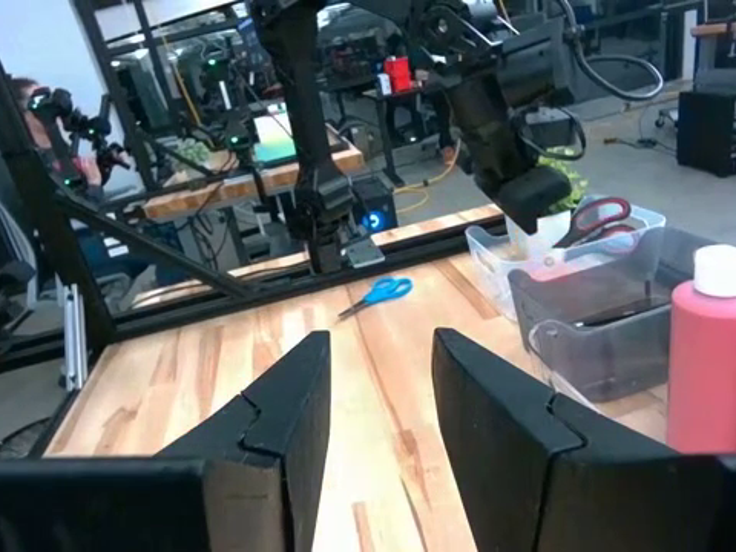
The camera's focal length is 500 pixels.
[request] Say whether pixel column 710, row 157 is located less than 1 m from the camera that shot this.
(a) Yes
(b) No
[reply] (b) No
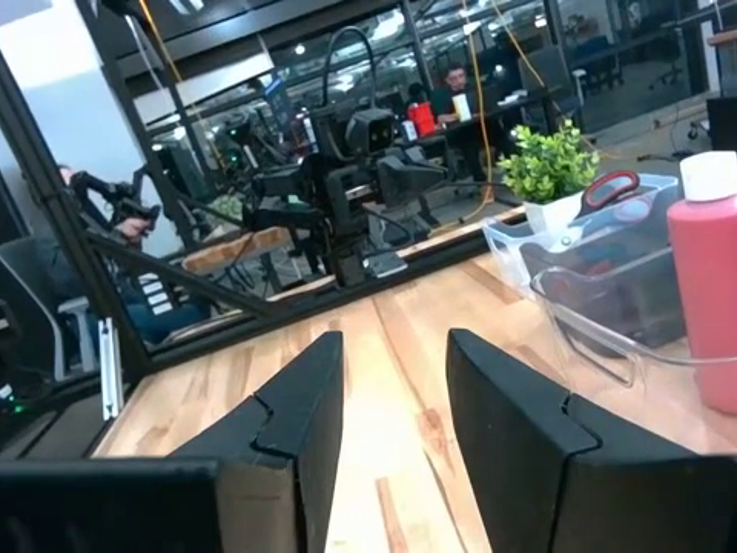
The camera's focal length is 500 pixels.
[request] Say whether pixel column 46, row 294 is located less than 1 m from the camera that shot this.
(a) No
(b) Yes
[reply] (a) No
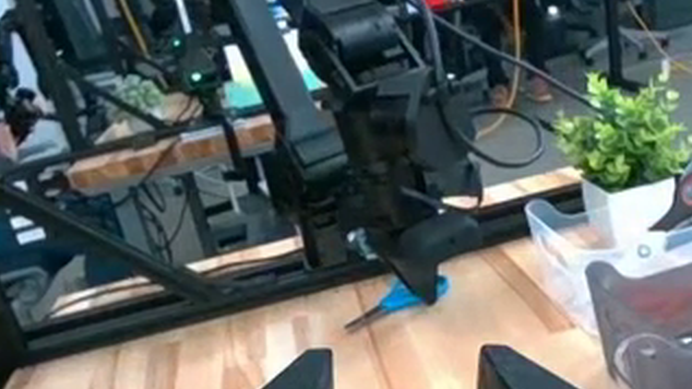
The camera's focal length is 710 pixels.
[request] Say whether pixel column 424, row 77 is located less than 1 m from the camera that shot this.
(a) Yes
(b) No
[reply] (a) Yes
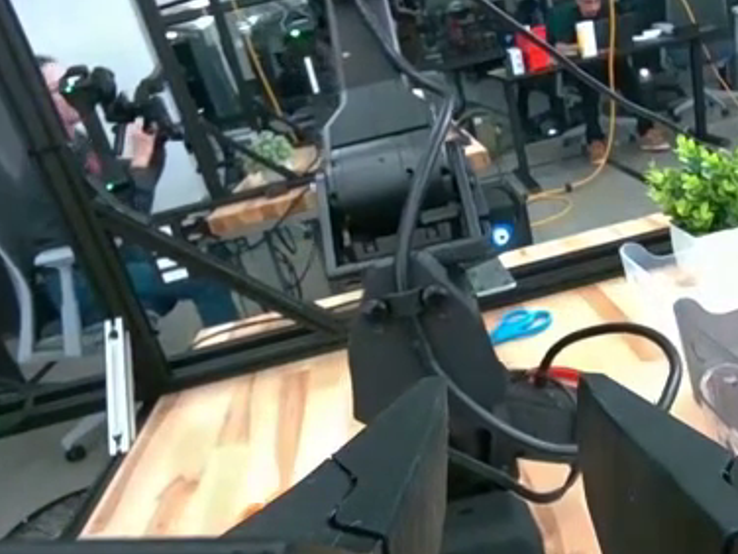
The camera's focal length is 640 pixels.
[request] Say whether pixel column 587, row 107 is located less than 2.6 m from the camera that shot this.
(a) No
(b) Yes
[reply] (a) No
